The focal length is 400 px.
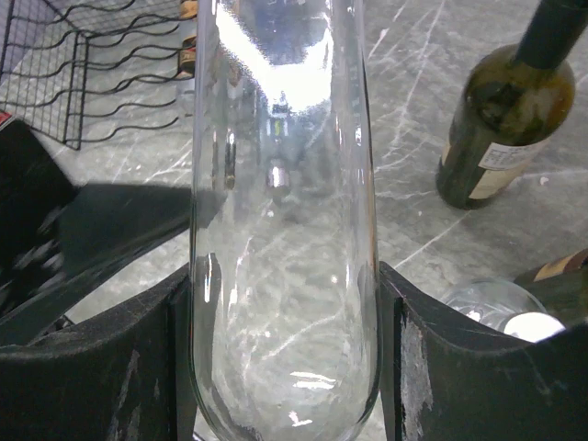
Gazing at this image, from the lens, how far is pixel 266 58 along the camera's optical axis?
0.122 metres

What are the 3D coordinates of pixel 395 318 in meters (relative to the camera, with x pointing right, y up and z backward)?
(0.025, -0.023, -0.095)

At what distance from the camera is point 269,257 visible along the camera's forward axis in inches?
4.42

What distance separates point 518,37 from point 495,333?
1.758 feet

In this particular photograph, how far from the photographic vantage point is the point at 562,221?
42.0 cm

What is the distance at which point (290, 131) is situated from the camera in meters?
0.118

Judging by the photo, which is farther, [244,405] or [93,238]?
[93,238]

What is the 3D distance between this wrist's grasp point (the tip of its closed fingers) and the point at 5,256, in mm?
114

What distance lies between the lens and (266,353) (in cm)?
10.4

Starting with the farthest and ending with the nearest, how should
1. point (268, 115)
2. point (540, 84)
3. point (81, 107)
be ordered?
point (81, 107)
point (540, 84)
point (268, 115)

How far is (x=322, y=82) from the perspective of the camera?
0.122m

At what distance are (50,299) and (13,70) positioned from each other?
2.240 feet

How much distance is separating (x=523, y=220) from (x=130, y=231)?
0.418 m

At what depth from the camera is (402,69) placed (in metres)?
0.506

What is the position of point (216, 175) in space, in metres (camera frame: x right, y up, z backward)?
(-0.023, 0.014, -0.121)

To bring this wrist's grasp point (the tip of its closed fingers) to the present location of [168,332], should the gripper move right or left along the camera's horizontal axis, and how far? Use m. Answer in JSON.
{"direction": "left", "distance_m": 0.030}

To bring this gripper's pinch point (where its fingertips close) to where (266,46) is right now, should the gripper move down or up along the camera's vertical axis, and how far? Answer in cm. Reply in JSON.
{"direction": "up", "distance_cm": 7.1}

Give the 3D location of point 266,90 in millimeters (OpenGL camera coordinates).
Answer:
(-8, 39, -120)

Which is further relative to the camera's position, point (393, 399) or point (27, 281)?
point (27, 281)

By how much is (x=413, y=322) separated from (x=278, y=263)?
42 millimetres

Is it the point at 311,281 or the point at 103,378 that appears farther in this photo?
the point at 311,281

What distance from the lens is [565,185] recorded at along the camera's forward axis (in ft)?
1.405

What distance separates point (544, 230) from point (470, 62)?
22.4 centimetres

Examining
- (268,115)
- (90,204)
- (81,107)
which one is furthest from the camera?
(81,107)

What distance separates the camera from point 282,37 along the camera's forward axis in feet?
0.403

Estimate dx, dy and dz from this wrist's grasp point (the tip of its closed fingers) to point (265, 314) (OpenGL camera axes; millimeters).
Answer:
(-8, -7, 42)

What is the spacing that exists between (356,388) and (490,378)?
2.41 inches
